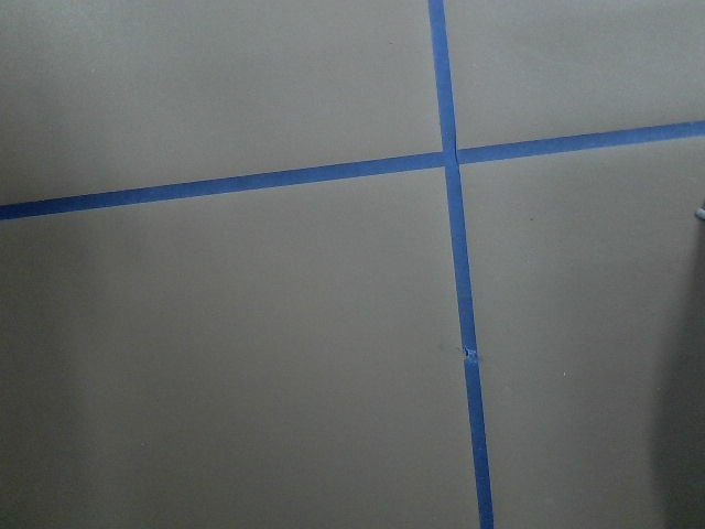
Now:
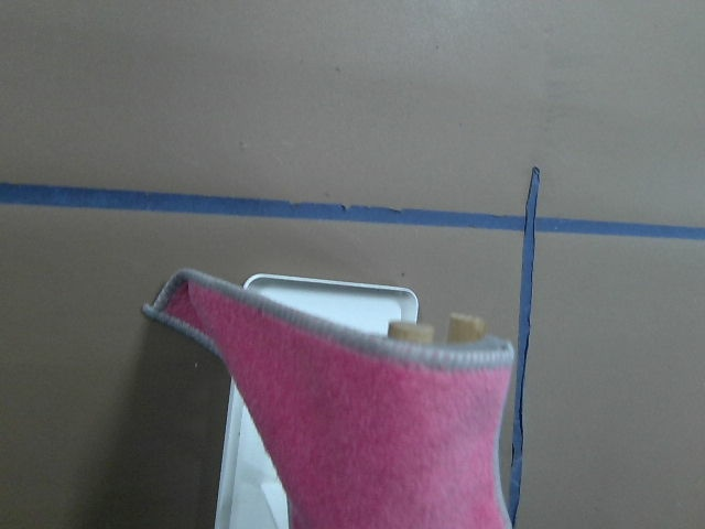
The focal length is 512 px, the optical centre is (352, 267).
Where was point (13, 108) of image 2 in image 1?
[596, 78]
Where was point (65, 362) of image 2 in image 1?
[645, 258]
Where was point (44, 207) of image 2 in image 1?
[622, 146]
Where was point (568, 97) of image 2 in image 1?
out of view
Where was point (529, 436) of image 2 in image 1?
out of view
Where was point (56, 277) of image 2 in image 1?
[635, 195]
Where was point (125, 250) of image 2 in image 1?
[680, 169]
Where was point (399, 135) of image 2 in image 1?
out of view
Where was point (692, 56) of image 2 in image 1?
out of view
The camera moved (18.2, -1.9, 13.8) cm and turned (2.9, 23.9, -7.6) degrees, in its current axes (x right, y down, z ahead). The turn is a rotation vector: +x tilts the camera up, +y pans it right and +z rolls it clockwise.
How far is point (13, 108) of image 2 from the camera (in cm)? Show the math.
In image 1: (596, 78)
Lens distortion: small
With the camera's turn undone = (596, 78) rotated by (-2.9, -23.9, 7.6) degrees = (383, 141)
Disparity in x = 383 - 13 = 370 px
Pixels from centre = 383 - 352 = 31 px
Depth = (focal length * move right - pixels from centre * move ahead) / disparity = (512 * 18.2 - 31 * 13.8) / 370 = (9318.4 - 427.8) / 370 = 8890.6 / 370 = 24.0 cm
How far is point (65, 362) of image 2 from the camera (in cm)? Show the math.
In image 1: (645, 258)
Lens distortion: small
With the camera's turn undone = (645, 258) rotated by (-2.9, -23.9, 7.6) degrees = (403, 305)
Disparity in x = 403 - 65 = 338 px
Pixels from centre = 403 - 352 = 51 px
Depth = (focal length * move right - pixels from centre * move ahead) / disparity = (512 * 18.2 - 51 * 13.8) / 338 = (9318.4 - 703.8) / 338 = 8614.6 / 338 = 25.5 cm
